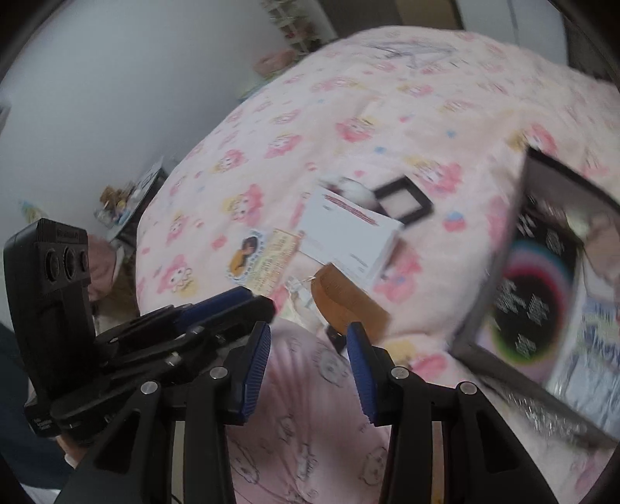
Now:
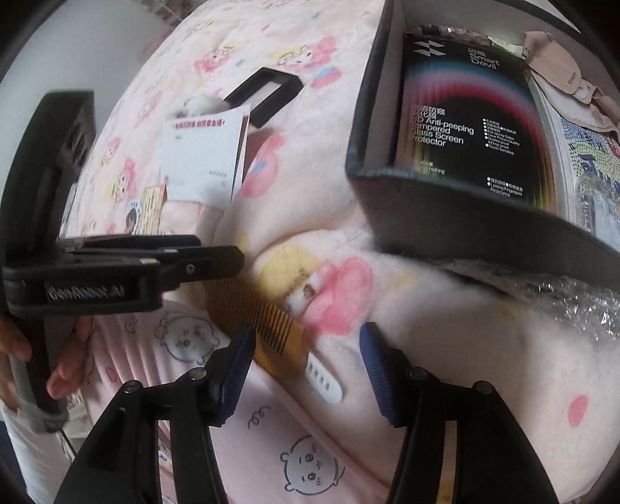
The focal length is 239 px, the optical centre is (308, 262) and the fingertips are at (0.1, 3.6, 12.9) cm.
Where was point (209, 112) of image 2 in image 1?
[363, 204]
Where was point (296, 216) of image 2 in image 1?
[414, 324]
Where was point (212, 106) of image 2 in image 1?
[365, 199]
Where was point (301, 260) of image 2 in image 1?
[409, 350]
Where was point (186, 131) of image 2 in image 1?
[337, 208]
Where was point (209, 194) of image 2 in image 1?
[345, 271]
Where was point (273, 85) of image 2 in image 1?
[409, 196]
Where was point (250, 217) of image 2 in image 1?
[387, 313]
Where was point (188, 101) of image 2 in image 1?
[343, 181]
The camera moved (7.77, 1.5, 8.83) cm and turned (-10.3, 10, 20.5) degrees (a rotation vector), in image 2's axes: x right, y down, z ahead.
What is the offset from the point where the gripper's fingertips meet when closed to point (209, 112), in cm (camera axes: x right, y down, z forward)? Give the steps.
Same point in image 1: (363, 204)
Lens distortion: too large to triangulate
Estimated depth ≈ 18.3 cm
Right of the camera ≈ -9.6 cm
Down from the camera ≈ -14.5 cm
From the fingertips = (right, down, depth) − fingertips = (-9.6, -14.5, 18.3) − (0.1, 3.6, 12.9) = (-9.7, -18.1, 5.4) cm
Between the fingers? no
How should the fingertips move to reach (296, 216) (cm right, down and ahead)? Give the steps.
Same point in image 1: (414, 324)
Lens distortion: too large to triangulate
Estimated depth ≈ 13.4 cm
Right of the camera = (x − centre x) × depth / focal length = (296 − 308) × 13.4 / 239 = -0.7 cm
Down from the camera = (y − centre y) × depth / focal length = (216 − 262) × 13.4 / 239 = -2.6 cm
From the fingertips = (right, down, depth) − fingertips = (-0.7, -2.6, 13.4) − (0.1, 3.6, 12.9) = (-0.8, -6.2, 0.5) cm
Between the fingers? no
